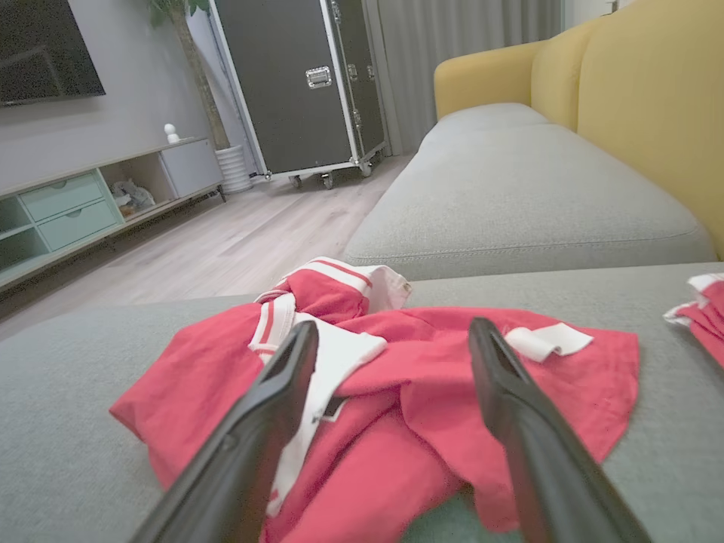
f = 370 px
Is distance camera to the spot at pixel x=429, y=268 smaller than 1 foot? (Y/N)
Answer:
N
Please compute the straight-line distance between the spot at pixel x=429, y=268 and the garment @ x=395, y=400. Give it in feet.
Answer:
1.3 feet
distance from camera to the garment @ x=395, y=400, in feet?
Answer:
0.6 feet
